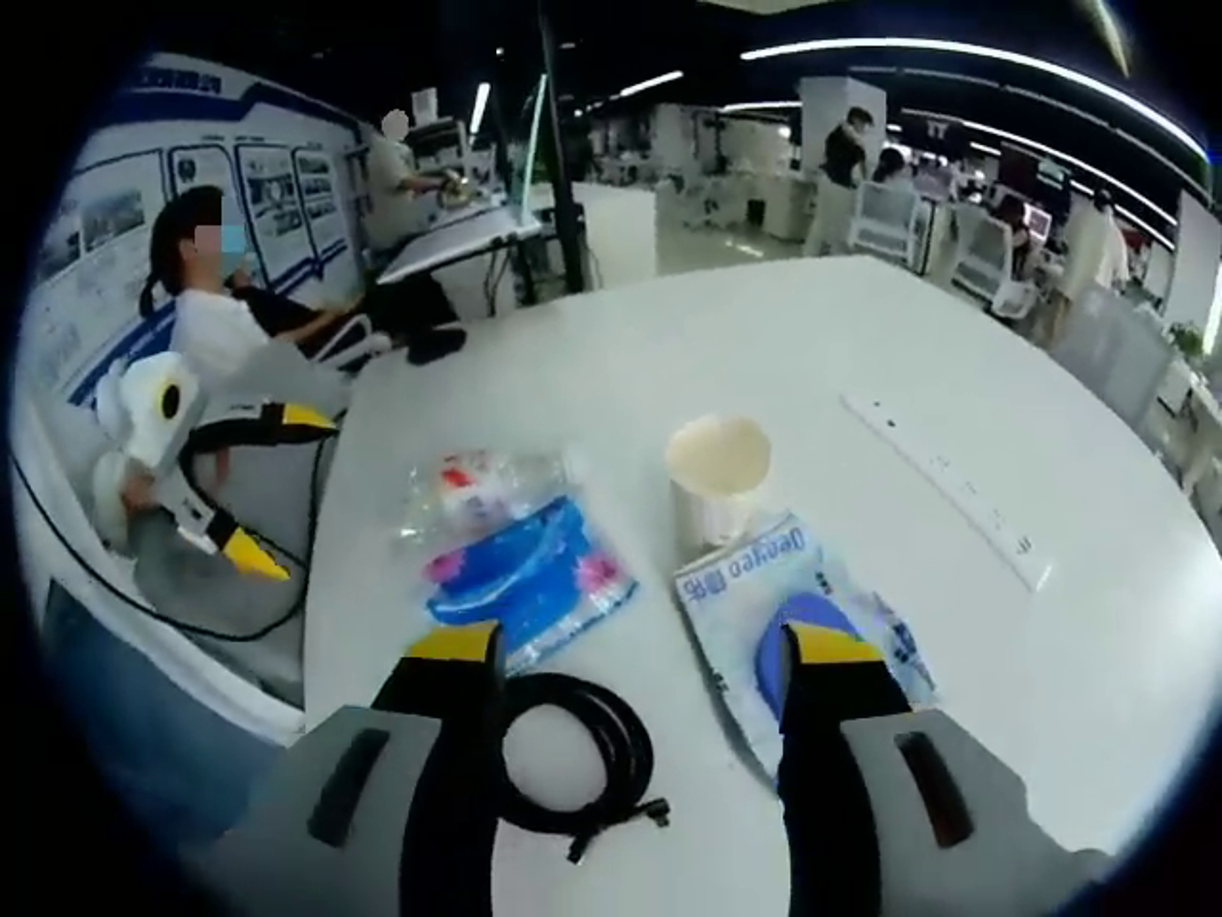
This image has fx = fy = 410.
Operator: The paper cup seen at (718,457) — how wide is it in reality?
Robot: About 5.6 cm.
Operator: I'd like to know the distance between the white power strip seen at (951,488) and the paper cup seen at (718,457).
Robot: About 25.4 cm.
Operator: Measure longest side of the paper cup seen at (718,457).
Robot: About 8.4 cm.
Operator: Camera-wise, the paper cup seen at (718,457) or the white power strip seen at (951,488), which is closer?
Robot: The paper cup.
